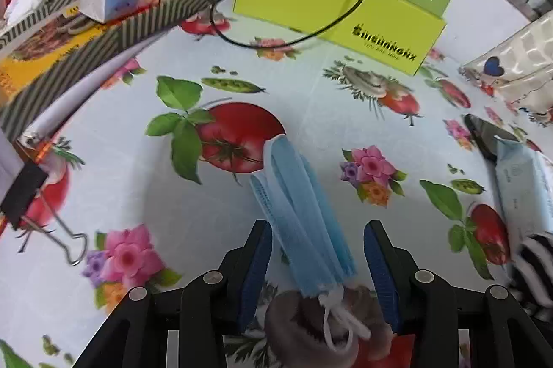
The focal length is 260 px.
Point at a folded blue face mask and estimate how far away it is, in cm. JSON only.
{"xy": [300, 211], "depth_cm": 11.9}
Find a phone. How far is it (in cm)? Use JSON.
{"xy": [482, 135], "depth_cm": 28.9}
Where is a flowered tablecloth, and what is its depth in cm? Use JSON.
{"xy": [118, 190], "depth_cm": 12.6}
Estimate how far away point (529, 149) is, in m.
0.21
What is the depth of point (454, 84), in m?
0.40
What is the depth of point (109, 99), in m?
0.16
